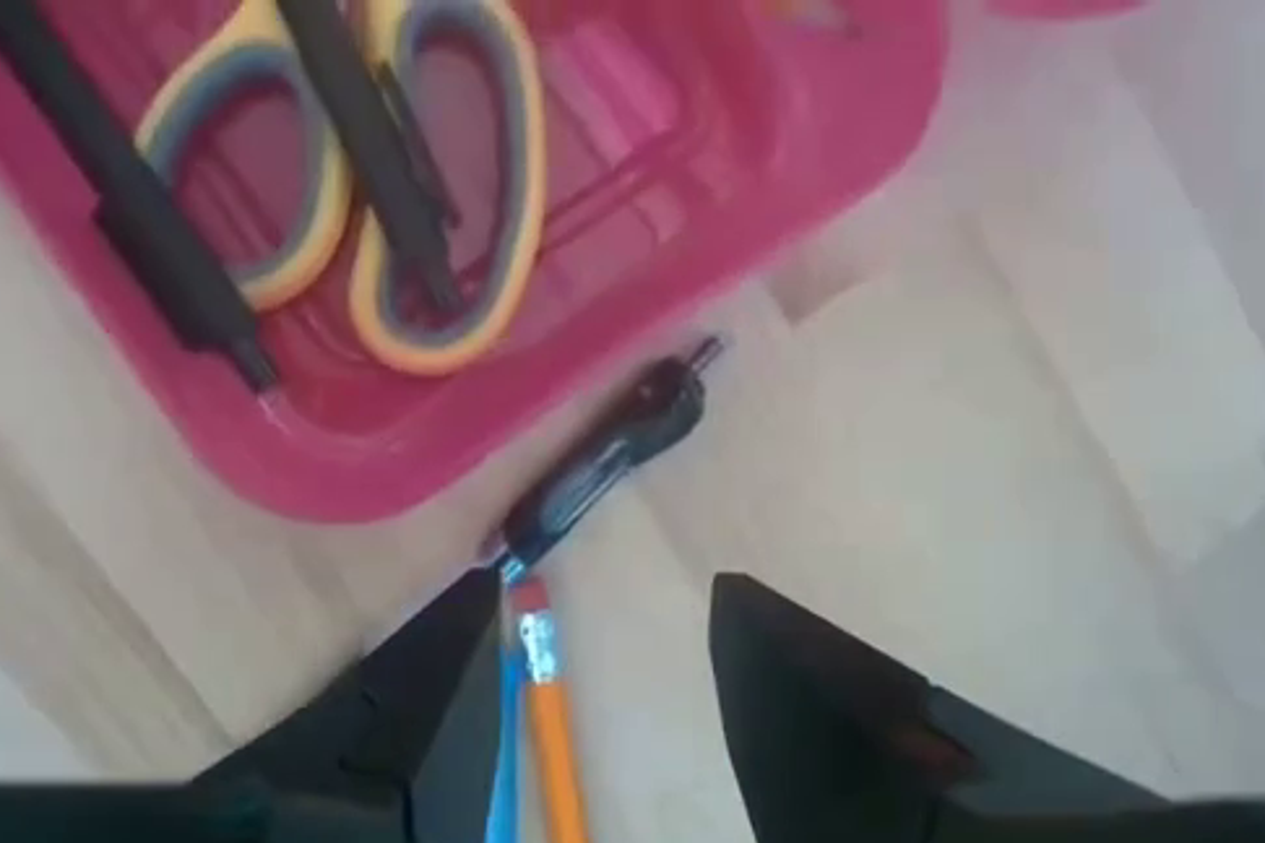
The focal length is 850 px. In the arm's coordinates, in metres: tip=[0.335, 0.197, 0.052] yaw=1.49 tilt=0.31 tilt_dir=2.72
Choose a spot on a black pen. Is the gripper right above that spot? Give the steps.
Black pen: at (592, 474)
Where the gripper would land: (545, 541)
Gap right in the image ≈ 0.010 m
Gap up in the image ≈ 0.013 m
Image right, in the arm's axes = (cos(yaw), sin(yaw)) = (cos(1.49), sin(1.49)) = (0.081, 0.997)
Image up, in the arm's axes = (-sin(yaw), cos(yaw)) = (-0.997, 0.081)
Move = gap right × image right + gap up × image up = 0.010 × (0.081, 0.997) + 0.013 × (-0.997, 0.081) = (-0.012, 0.011) m
Goal = tip + move = (0.335, 0.197) + (-0.012, 0.011) = (0.323, 0.208) m
Distance to move = √((-0.012)² + 0.011²) = 0.016 m
Lined up (within 0.02 m)? 0.016 < 0.02, so yes
